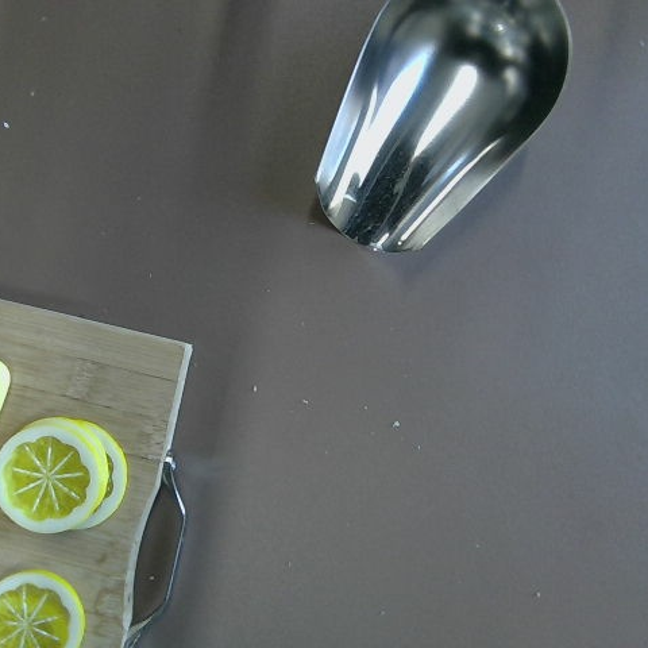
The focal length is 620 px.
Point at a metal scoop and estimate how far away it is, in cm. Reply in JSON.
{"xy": [455, 80], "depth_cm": 31.9}
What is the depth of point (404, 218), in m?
0.327
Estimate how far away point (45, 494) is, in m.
0.327
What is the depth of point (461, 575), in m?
0.345
